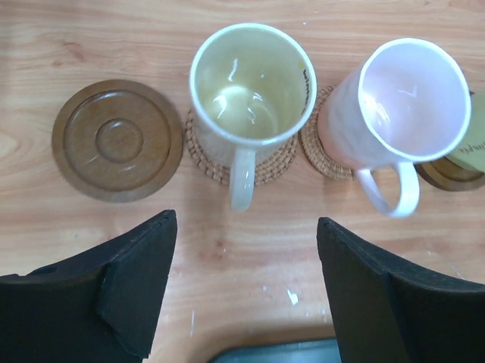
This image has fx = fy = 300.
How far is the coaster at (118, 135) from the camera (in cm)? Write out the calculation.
Actual size ≈ 11.0 cm
Edge pixels: (51, 141), (183, 141)
Apparent size = 183 - 51 = 132 px
Depth = focal length · actual size / apparent size = 300 · 11.0 / 132 = 25.0 cm
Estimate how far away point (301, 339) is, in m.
0.27
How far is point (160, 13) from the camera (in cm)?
28.4
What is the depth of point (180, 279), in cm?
26.2
